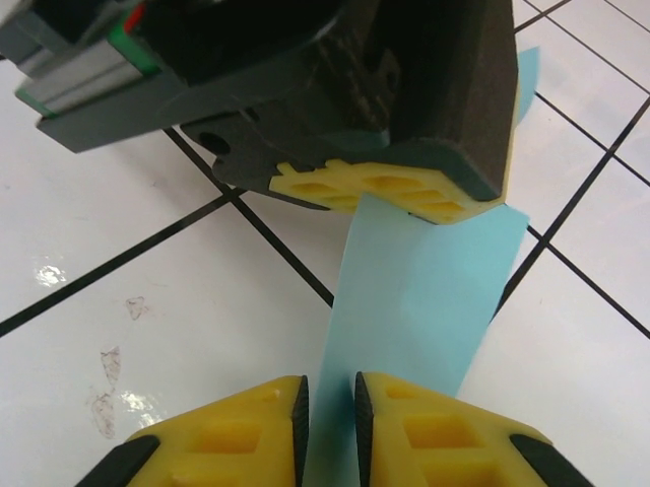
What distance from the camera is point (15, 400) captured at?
0.103 meters

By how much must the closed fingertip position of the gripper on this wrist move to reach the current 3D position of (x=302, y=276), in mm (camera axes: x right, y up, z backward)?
(-10, 24, -49)

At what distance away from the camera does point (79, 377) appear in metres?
0.109

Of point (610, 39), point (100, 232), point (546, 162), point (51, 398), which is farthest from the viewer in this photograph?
point (610, 39)

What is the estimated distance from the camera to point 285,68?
46 mm

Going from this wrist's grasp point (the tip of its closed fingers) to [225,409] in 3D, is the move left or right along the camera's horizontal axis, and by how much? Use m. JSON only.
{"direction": "left", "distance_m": 0.020}

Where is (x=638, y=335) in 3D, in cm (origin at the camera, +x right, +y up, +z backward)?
(13.5, -3.8, -17.1)

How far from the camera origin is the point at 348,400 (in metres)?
0.105

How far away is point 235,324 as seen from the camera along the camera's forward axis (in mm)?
128

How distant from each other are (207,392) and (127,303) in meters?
0.037

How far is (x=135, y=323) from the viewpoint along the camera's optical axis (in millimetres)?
120

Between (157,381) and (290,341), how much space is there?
41mm

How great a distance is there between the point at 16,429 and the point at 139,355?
0.105ft

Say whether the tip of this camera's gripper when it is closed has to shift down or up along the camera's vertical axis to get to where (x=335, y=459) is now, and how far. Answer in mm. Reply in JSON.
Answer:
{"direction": "down", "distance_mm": 19}

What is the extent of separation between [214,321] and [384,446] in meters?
0.079

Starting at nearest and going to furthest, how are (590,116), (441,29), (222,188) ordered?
(441,29) < (222,188) < (590,116)

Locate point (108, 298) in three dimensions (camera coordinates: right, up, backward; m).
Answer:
(-0.066, -0.016, -0.121)

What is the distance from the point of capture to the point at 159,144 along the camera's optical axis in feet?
0.504

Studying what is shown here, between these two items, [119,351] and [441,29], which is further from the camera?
[119,351]

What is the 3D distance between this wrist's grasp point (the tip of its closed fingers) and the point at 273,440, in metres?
0.032

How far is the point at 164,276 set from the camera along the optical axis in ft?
0.424

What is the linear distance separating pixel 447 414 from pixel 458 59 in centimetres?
5.9

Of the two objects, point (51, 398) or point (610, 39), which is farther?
point (610, 39)

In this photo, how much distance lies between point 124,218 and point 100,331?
0.039m

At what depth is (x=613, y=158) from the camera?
0.233m

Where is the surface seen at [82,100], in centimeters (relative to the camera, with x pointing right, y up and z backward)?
(-4.0, 2.4, -6.5)

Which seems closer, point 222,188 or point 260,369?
point 260,369
